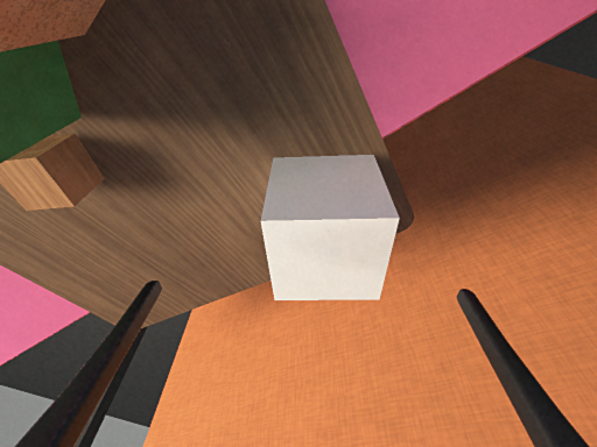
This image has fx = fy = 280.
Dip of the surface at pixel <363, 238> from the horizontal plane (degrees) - 0°
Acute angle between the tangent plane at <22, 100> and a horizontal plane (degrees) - 90°
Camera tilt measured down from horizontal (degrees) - 50°
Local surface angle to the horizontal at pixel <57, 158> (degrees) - 90°
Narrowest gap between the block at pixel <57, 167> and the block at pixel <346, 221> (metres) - 0.100 meters
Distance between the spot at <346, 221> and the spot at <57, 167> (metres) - 0.140 meters
